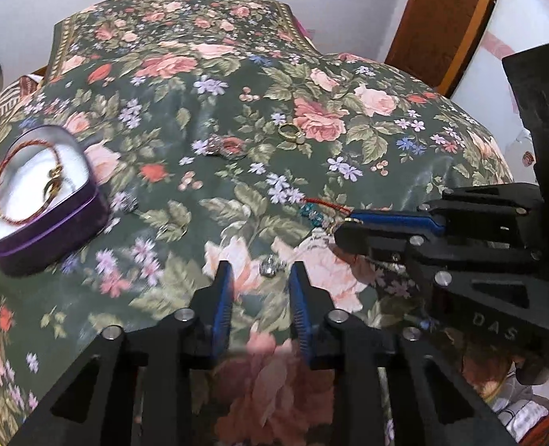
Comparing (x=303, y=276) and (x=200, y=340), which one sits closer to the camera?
(x=200, y=340)

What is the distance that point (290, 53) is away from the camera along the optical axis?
23.6cm

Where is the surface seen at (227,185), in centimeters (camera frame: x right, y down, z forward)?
(-3.0, -2.4, 15.4)

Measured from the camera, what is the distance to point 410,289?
127 millimetres

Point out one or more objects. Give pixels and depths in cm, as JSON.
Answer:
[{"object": "small sparkling stud", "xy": [270, 266], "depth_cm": 13.1}]

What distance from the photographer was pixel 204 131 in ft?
0.583

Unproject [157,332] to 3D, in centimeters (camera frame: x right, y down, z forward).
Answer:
(-3.7, 3.6, 6.6)

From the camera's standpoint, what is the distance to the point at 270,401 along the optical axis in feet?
0.285

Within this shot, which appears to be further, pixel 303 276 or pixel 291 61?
pixel 291 61

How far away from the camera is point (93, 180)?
0.336 feet

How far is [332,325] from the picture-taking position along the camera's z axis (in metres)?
0.076

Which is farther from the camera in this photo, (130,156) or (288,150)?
(288,150)

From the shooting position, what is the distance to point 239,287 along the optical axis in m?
0.121

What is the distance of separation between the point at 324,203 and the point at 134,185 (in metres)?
0.126

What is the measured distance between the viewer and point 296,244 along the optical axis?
5.57 inches

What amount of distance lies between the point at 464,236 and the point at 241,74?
0.724ft

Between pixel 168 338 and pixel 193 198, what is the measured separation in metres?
0.095

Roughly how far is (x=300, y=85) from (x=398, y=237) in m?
0.189
